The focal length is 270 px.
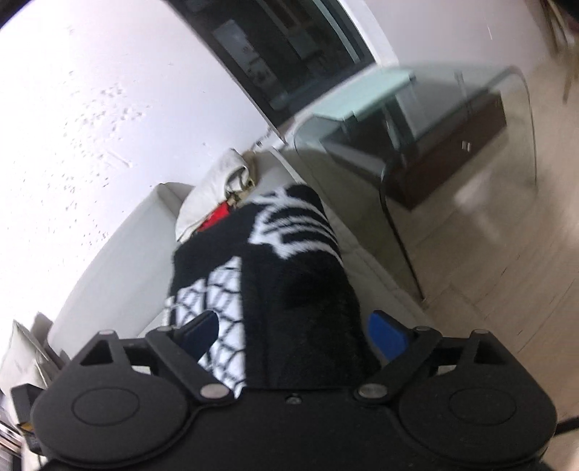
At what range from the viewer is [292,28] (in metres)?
0.690

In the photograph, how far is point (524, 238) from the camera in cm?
57.9

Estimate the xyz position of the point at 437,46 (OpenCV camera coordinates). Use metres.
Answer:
(0.521, -0.749, 0.681)

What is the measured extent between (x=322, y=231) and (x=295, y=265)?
0.054 metres

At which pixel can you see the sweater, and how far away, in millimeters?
(300, 283), 211 millimeters

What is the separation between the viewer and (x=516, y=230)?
0.611m

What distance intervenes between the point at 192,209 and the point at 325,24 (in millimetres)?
794

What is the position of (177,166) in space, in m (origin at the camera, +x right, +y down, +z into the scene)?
(-0.354, -0.248, 0.721)

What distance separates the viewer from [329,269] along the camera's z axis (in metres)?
0.219

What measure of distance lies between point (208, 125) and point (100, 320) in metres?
0.739

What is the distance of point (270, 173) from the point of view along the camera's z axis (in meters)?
0.542

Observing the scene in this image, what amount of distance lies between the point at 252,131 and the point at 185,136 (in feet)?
0.646

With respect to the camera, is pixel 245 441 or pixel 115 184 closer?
pixel 245 441

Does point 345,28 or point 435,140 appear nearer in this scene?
point 435,140

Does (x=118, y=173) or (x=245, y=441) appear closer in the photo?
(x=245, y=441)

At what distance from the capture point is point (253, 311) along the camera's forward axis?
0.691 feet

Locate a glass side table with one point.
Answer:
[416, 119]

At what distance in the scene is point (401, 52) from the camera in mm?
684

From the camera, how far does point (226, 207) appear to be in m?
0.528
